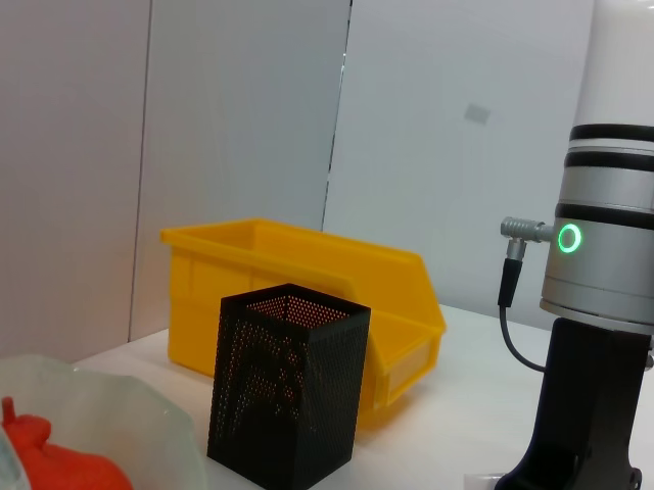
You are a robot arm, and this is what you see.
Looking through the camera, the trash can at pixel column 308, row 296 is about 43.8 cm away.
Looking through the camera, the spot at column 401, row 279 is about 55.4 cm away.
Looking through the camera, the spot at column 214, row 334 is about 51.6 cm away.
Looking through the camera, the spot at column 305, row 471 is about 38.3 cm away.
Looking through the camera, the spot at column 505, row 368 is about 64.3 cm away.
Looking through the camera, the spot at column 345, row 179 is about 89.8 cm away.
